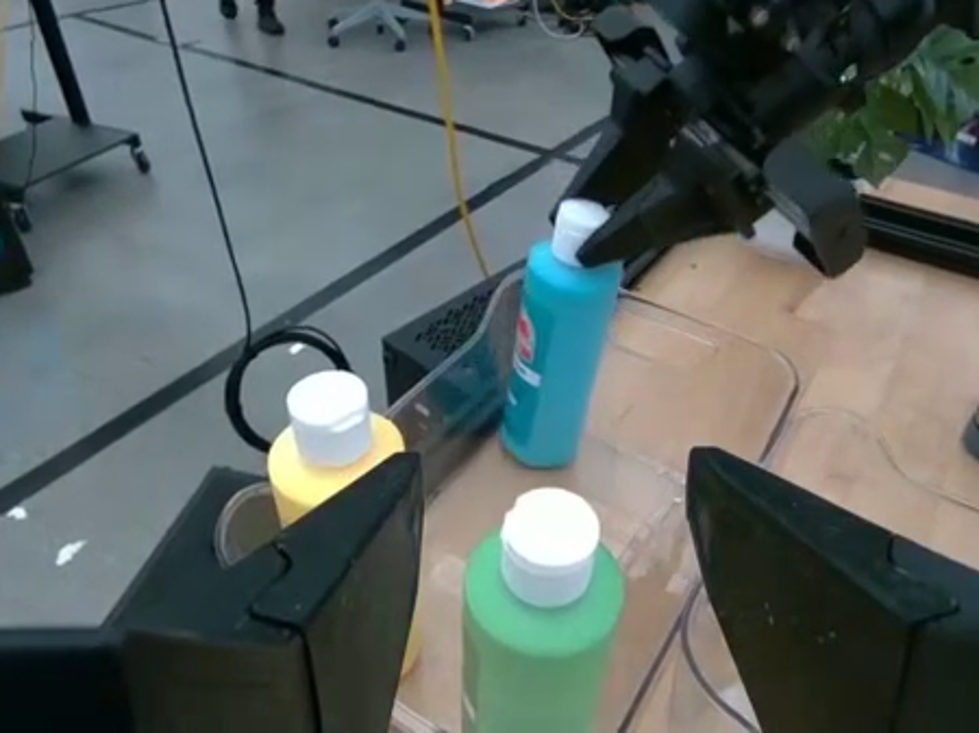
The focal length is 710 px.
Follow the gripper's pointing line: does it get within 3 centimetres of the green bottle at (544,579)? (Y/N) N.
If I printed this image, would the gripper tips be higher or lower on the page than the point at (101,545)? In the image, the gripper tips appear higher than the point at (101,545).
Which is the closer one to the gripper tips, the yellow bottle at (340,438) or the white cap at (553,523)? The white cap.
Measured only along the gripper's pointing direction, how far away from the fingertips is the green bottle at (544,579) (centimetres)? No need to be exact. About 6 centimetres.
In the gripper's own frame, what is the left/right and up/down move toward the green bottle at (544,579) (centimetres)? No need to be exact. Right: 1 centimetre; down: 7 centimetres.
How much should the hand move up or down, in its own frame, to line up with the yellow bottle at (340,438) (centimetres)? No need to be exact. Down: 5 centimetres.
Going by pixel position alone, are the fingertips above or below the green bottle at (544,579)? The fingertips appear above the green bottle at (544,579) in the shot.
